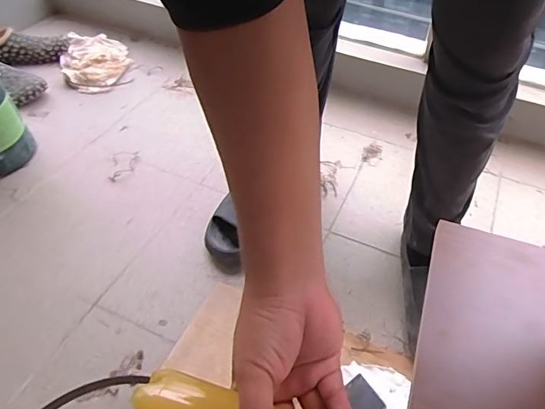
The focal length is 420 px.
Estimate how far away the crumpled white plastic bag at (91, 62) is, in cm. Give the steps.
Edge pixels: (59, 62), (132, 62)
Real size ≈ 19.8 cm
Size in the image = 132 - 59 = 73 px
Depth = focal length · real size / size in the image = 420 · 19.8 / 73 = 113.9 cm
